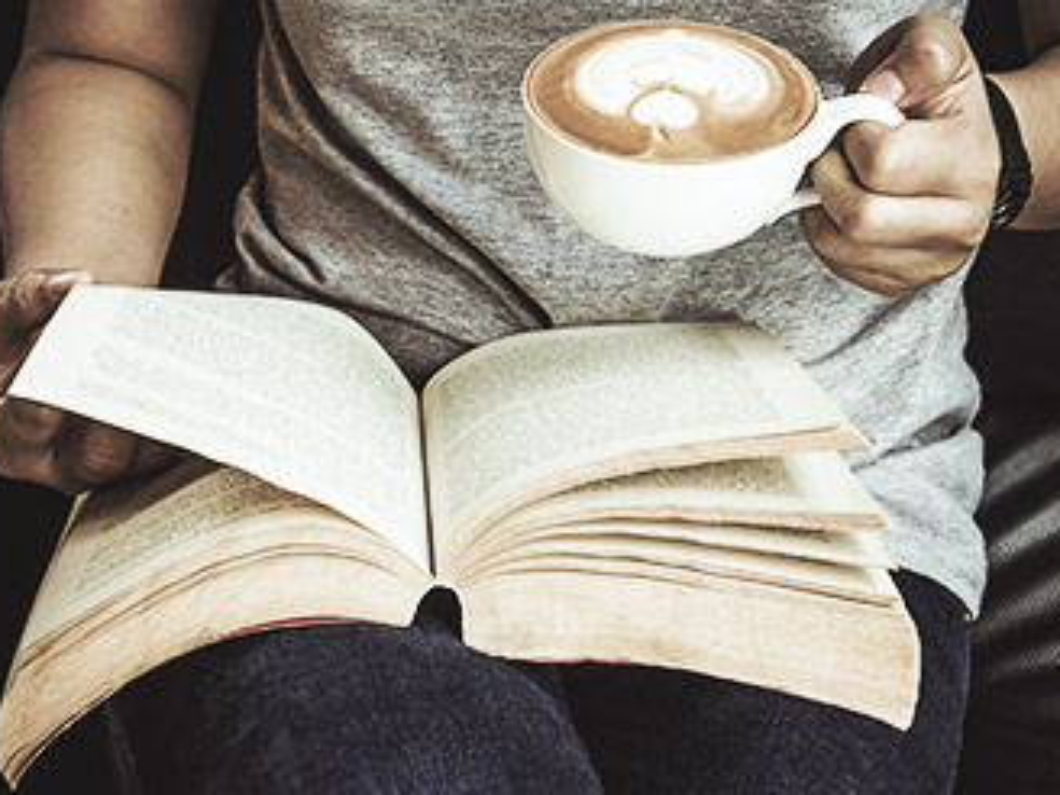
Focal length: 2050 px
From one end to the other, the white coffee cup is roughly 4.8 in.
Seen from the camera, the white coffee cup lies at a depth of 27.0 in.
